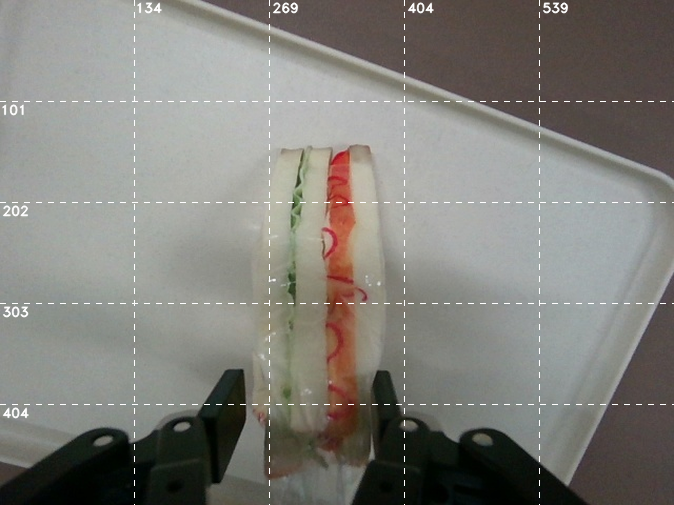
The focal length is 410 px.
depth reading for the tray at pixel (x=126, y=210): 217mm.
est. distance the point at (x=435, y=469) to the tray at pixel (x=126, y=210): 195mm.
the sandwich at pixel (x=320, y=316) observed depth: 151mm.
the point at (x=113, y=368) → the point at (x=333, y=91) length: 197mm.
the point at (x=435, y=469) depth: 104mm.
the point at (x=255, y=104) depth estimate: 209mm.
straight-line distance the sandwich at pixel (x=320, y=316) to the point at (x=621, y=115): 197mm.
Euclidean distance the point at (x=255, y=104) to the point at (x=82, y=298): 142mm.
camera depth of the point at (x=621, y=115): 217mm.
